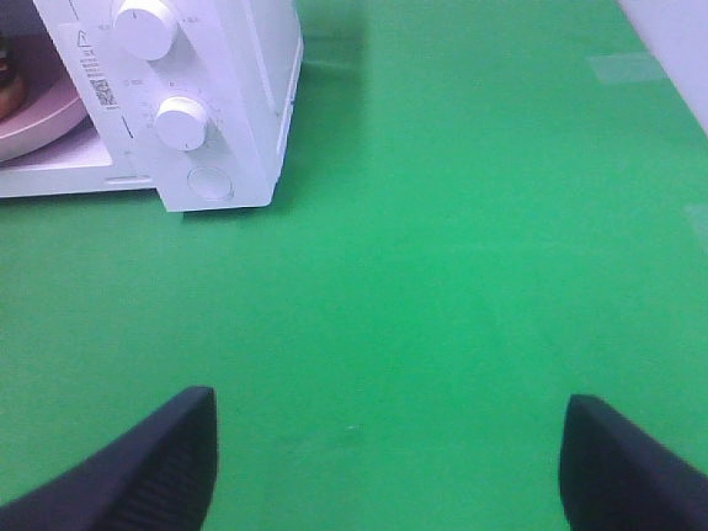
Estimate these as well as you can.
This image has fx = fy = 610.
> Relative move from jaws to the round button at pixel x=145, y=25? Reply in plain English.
Approximately 15.1 centimetres left, 7.9 centimetres up and 32.5 centimetres forward.
